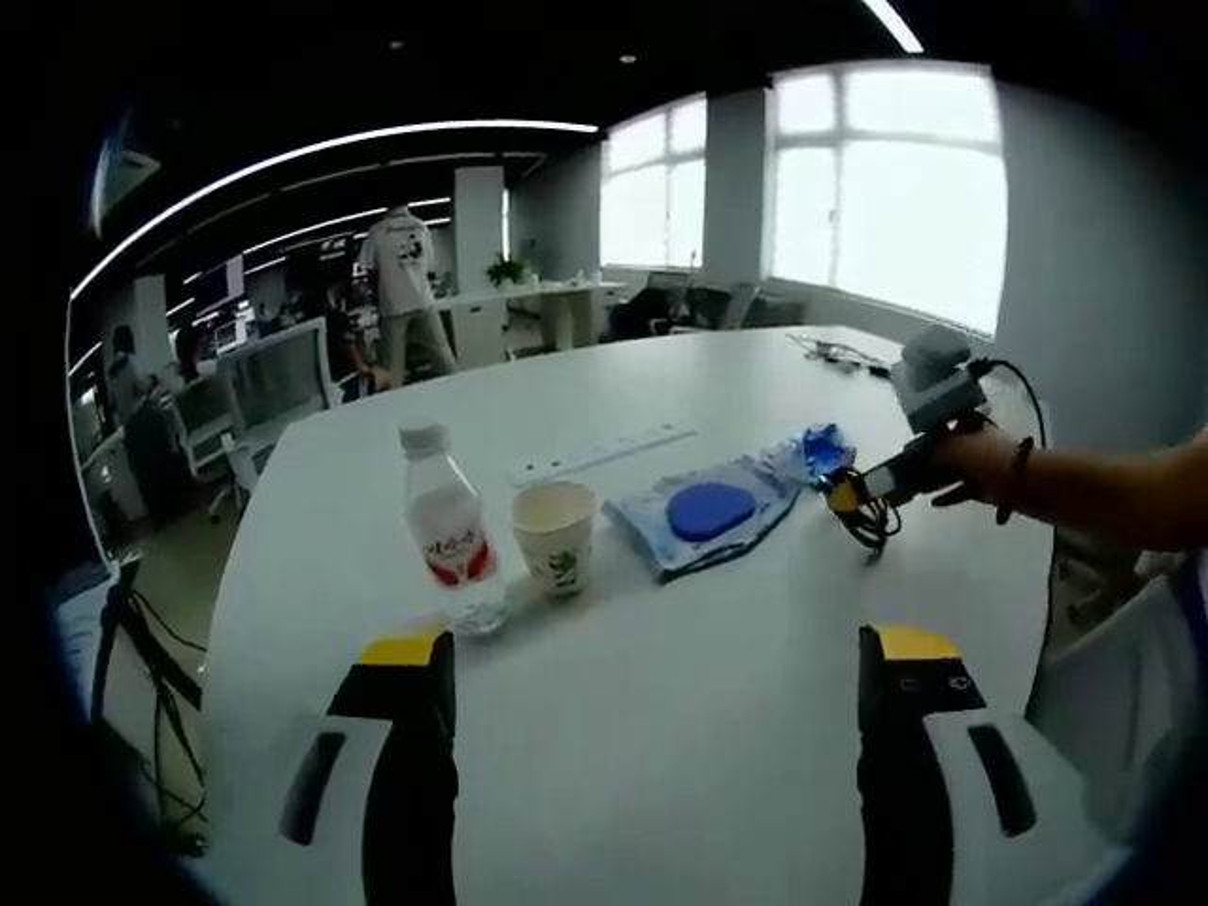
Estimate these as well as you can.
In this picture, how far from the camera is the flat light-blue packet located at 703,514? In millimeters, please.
416 millimeters, roughly.
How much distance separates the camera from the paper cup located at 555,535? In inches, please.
The depth is 11.3 inches.
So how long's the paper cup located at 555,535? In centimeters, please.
About 9.8 centimeters, I think.
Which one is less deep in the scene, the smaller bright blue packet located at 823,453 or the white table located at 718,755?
That's the white table.
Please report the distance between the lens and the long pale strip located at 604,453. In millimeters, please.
Approximately 555 millimeters.
